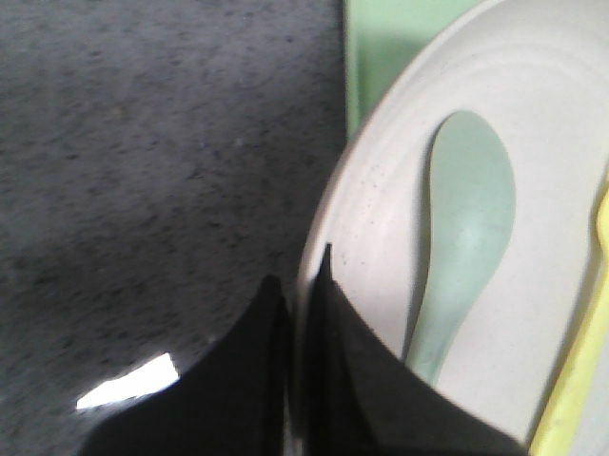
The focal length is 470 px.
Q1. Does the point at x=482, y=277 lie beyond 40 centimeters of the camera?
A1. No

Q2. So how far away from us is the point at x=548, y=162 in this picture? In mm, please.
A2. 188

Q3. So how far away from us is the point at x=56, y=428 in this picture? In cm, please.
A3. 18

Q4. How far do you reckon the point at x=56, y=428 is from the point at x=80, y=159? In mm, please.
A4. 104

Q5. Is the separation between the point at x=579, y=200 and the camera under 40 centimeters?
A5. Yes

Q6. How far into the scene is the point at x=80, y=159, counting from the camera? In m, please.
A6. 0.19

